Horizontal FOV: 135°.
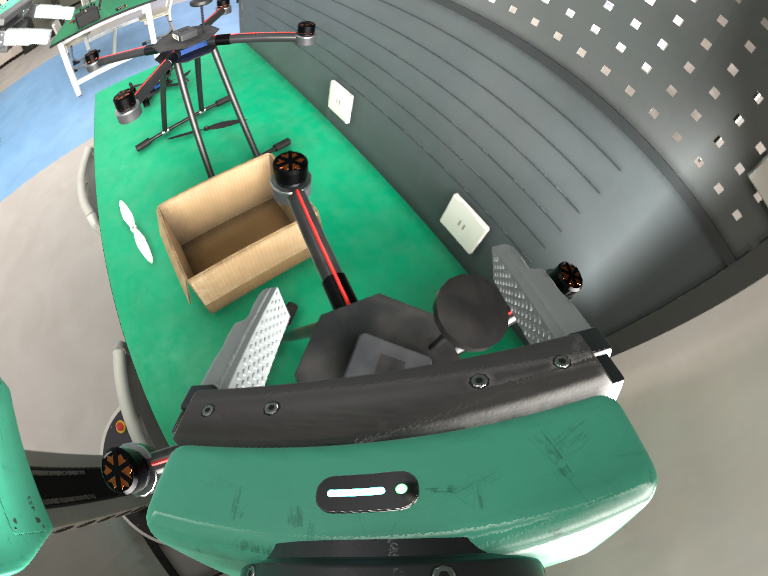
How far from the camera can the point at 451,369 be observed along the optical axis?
7.4cm

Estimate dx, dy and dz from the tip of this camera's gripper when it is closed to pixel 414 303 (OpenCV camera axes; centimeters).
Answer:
(6.2, 3.4, 50.0)

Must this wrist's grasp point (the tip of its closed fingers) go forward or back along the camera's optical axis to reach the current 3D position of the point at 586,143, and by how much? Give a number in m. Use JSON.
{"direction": "forward", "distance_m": 0.192}

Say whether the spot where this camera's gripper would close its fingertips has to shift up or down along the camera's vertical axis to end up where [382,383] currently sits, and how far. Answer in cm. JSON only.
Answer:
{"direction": "down", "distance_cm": 2.5}

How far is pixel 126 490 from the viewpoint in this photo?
15.3cm

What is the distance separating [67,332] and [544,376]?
1992 mm

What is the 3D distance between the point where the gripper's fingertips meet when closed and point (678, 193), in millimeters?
394

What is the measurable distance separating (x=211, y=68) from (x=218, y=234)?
867mm

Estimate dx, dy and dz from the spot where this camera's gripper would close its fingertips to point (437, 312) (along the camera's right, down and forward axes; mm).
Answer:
(31, 17, 24)

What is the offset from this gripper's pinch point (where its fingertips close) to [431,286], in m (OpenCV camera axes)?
(0.101, -0.001, 0.525)

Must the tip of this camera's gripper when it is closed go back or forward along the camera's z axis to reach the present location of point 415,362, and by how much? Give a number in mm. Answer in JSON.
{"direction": "forward", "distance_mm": 78}

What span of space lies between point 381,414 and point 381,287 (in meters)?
0.600

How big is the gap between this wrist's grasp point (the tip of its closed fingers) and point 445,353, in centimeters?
12.9

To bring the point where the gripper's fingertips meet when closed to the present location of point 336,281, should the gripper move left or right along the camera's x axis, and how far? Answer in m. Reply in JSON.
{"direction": "left", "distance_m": 0.043}

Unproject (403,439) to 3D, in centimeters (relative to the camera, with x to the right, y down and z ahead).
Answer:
(0.4, 3.1, 6.2)

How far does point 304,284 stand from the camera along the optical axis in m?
0.637

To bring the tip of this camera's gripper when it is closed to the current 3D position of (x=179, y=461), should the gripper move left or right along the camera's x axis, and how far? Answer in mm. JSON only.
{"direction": "left", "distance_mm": 50}

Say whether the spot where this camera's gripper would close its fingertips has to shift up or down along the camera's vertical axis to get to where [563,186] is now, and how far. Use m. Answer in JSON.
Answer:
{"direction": "up", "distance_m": 0.150}

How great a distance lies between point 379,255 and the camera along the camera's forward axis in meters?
0.700

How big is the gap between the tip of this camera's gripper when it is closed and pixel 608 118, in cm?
38.8
